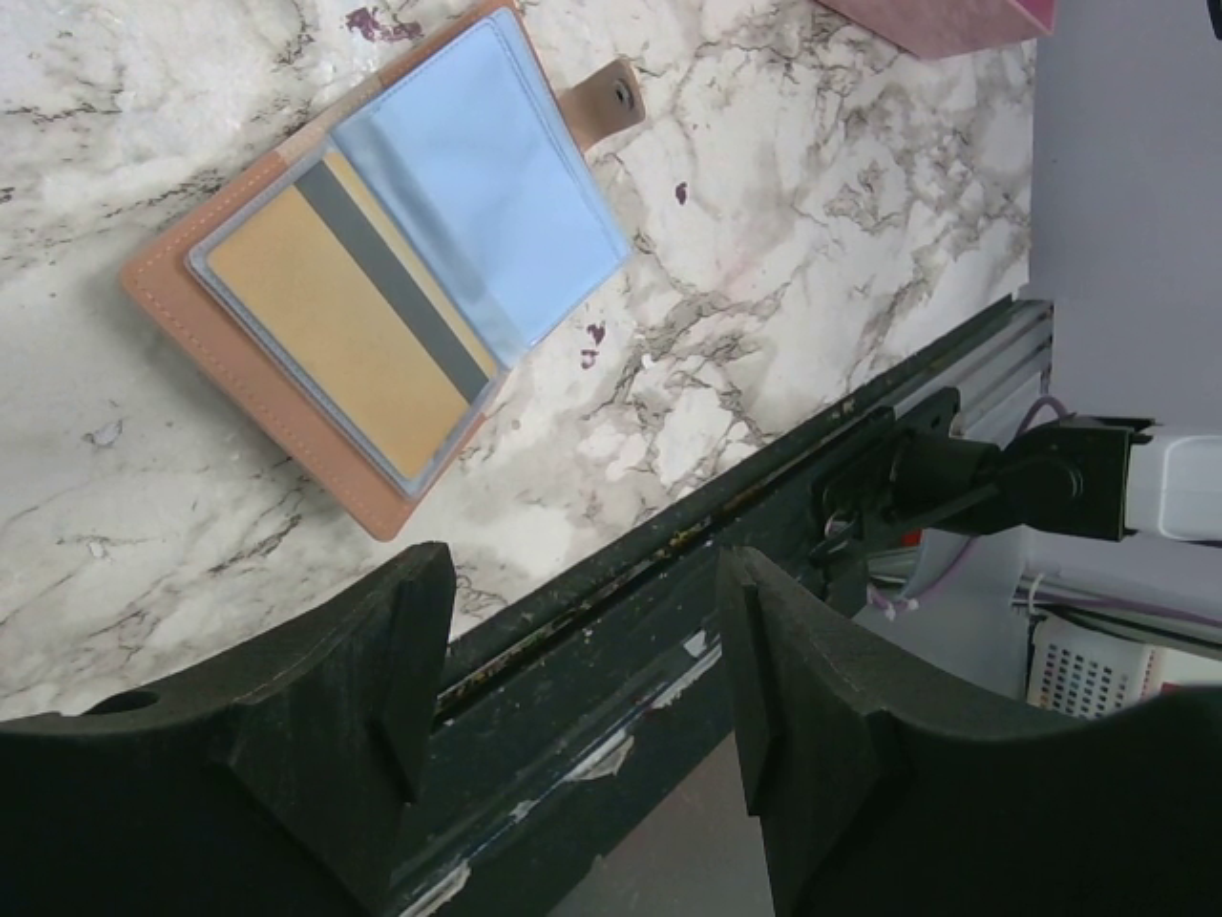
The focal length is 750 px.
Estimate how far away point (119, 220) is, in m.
0.190
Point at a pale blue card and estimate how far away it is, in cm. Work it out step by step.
Position in the image: (464, 148)
Edges: (418, 69), (585, 294)
Size in the image = sqrt((585 - 418)^2 + (294 - 69)^2) = 280 px
Real size ≈ 9.3 cm
Distance from the camera = focal length * real size / size in the image = 750 * 9.3 / 280 = 24.9 cm
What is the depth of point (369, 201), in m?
0.223
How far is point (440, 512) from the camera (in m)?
0.274
